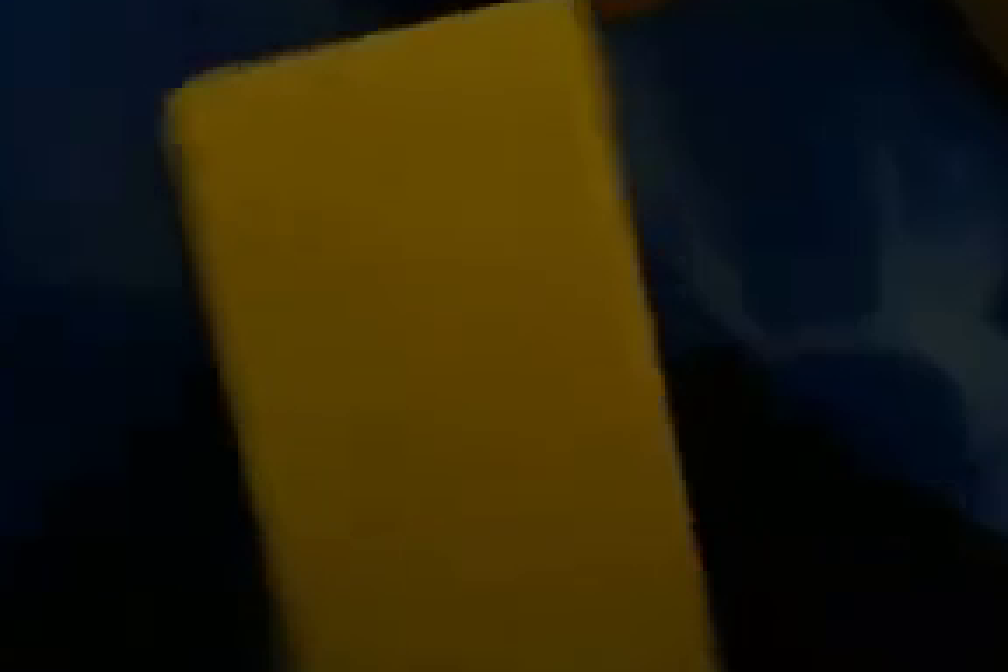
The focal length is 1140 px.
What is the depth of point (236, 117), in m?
0.072
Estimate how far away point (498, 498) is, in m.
0.074
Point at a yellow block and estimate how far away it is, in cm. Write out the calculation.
Position in the image: (407, 215)
Edges: (253, 496), (665, 413)
Size in pixels = sqrt((665 - 253)^2 + (496 - 413)^2) = 420 px
Real size: about 2.8 cm
Distance from the camera = focal length * real size / size in pixels = 1140 * 2.8 / 420 = 7.6 cm
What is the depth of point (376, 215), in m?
0.072
